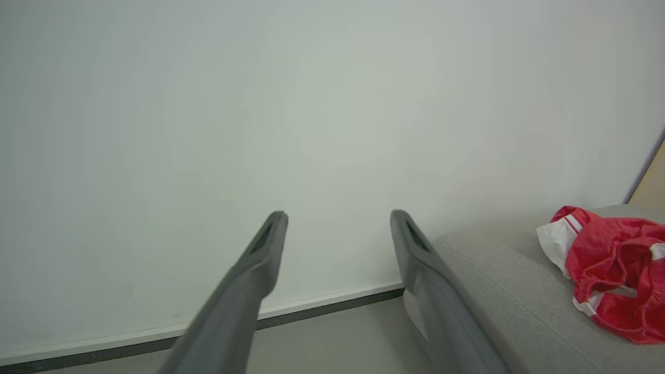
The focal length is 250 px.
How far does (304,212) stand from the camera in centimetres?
58.9

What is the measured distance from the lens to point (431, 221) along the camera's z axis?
2.488 feet

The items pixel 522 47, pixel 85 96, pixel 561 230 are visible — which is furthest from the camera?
pixel 522 47

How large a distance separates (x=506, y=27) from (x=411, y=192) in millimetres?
442

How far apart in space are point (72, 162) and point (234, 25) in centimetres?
34.6

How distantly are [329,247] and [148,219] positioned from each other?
401 mm

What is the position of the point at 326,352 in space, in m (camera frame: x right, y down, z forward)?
(-0.016, 0.404, 0.648)

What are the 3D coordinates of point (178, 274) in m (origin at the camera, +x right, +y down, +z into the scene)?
(-0.335, 0.168, 0.542)

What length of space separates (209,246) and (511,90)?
0.837m

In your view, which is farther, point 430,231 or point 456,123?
point 430,231

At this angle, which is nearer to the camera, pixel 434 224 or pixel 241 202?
pixel 241 202

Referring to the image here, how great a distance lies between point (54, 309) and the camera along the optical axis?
1.563ft

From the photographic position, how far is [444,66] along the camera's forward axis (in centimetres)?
55.8

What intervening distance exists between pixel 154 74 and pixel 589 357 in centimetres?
76.8

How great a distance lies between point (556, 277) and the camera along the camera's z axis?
0.439 m

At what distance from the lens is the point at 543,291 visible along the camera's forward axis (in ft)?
1.380

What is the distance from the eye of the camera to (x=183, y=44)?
386 millimetres

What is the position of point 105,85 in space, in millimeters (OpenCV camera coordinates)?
(-347, -170, 370)

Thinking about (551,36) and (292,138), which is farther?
(551,36)

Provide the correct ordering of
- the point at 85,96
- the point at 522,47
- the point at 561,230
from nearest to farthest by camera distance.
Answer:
1. the point at 85,96
2. the point at 561,230
3. the point at 522,47

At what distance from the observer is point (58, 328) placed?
0.494m

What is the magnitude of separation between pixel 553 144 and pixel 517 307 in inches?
26.04

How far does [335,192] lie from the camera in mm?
596
